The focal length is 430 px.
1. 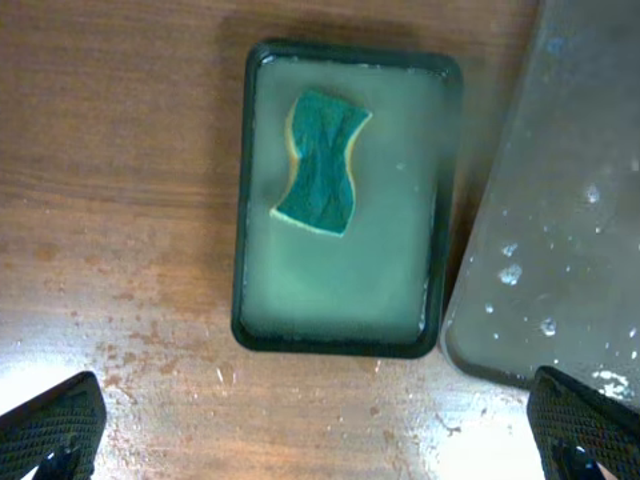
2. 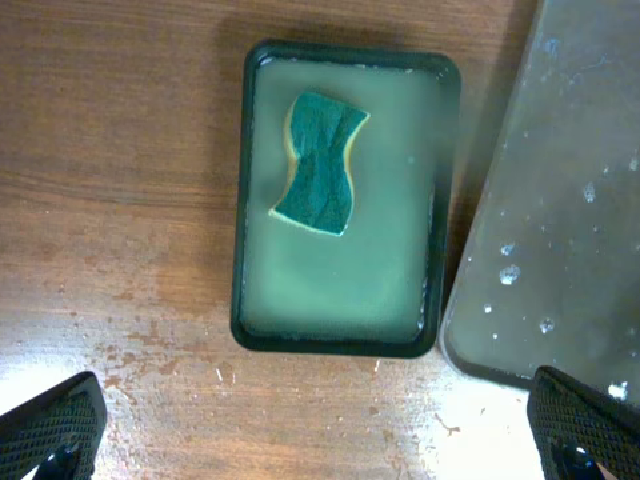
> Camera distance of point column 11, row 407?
41.4 centimetres
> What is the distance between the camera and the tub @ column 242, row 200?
40.5 centimetres
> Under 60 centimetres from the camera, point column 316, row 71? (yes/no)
yes
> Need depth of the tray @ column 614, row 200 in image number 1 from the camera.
42.8 centimetres
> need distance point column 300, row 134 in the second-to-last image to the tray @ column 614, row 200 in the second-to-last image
31.9 centimetres
